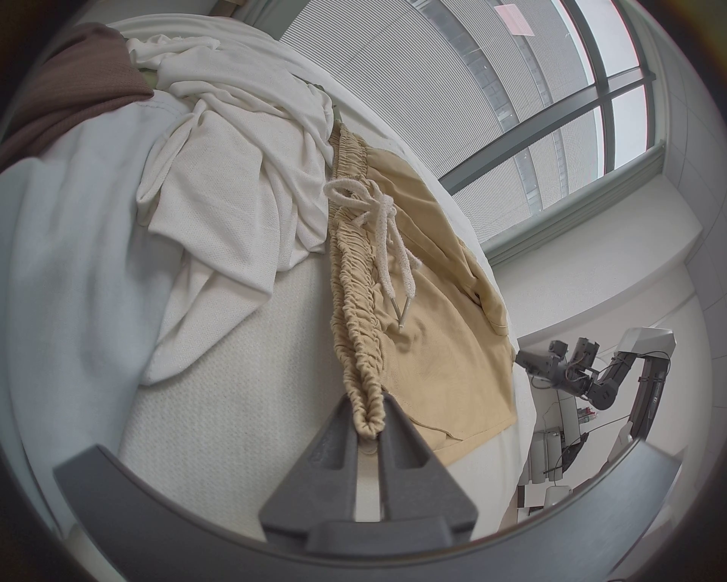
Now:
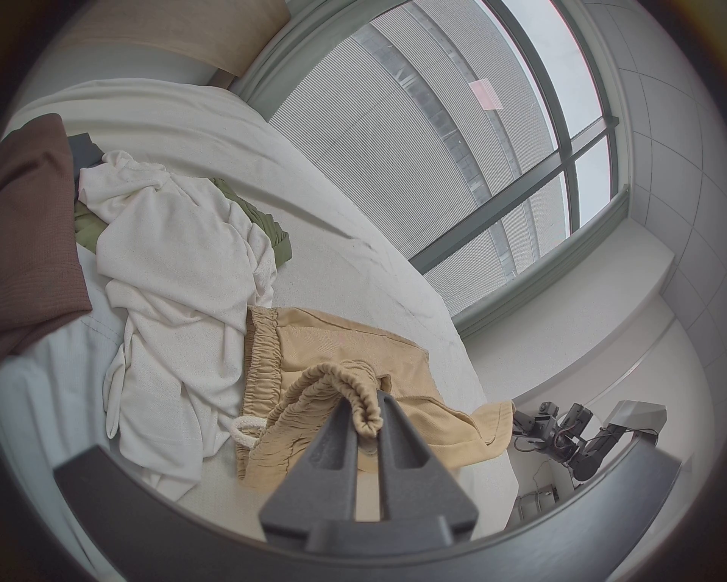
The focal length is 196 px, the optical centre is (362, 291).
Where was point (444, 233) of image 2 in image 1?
[469, 158]
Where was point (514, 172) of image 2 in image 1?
[545, 102]
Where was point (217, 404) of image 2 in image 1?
[302, 193]
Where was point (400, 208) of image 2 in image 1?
[424, 128]
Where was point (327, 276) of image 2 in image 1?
hidden
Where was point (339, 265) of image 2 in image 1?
hidden
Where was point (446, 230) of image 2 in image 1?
[472, 155]
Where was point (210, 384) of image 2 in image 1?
[296, 165]
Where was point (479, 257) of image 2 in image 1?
[506, 186]
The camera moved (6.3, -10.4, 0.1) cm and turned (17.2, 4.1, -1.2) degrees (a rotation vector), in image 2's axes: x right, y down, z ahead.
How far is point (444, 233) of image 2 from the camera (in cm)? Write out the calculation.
Same point in image 1: (469, 158)
Lens distortion: too large to triangulate
Depth by eye ≈ 137.3 cm
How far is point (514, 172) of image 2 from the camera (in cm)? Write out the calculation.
Same point in image 1: (545, 102)
Lens distortion: too large to triangulate
Depth by eye ≈ 106.7 cm
